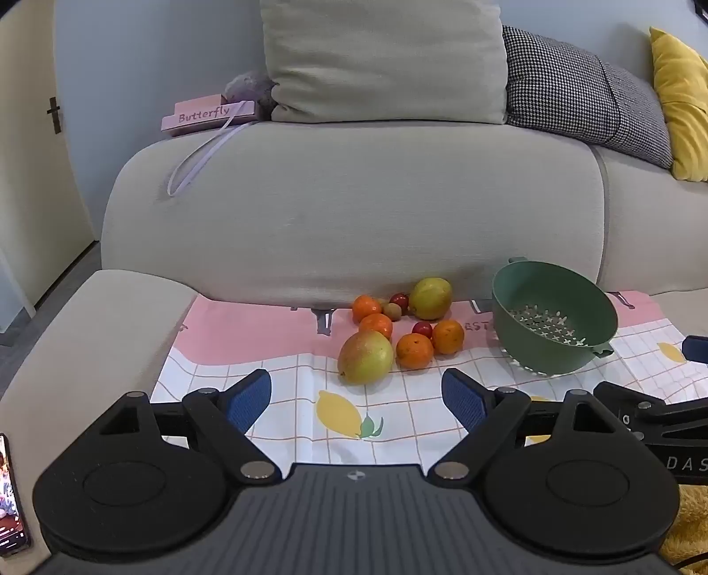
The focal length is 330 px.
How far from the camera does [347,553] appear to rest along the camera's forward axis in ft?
0.130

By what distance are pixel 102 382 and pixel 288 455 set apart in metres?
0.256

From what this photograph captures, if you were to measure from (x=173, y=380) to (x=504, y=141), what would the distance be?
0.604 metres

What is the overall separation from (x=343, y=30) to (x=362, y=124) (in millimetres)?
168

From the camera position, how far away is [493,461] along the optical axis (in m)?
0.062

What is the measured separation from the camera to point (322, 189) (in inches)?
18.44

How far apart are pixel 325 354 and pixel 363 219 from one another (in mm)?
204

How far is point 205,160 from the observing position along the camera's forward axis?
0.456 m

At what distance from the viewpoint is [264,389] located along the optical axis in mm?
120

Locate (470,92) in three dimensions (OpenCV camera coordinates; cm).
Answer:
(18.7, -33.6, 45.5)

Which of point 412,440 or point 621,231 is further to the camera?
point 621,231

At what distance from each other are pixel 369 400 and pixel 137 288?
41.3 cm

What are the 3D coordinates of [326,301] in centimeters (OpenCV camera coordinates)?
(-5.0, 1.2, 51.7)

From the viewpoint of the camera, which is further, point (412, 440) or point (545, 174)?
point (545, 174)

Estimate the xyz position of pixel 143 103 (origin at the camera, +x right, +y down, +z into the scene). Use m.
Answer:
(-0.488, -0.431, 0.535)

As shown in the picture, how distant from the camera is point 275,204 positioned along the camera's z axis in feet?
1.547

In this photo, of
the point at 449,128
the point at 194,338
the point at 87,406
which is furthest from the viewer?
the point at 449,128

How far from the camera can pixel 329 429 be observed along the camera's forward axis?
0.327m

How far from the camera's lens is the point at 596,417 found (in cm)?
7.1

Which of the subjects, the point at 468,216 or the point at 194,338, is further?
the point at 468,216

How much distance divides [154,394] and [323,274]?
0.986 ft

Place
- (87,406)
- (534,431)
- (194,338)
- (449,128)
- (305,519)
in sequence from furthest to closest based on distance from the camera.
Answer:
(449,128) > (194,338) > (87,406) > (534,431) > (305,519)

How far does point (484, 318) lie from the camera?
477mm
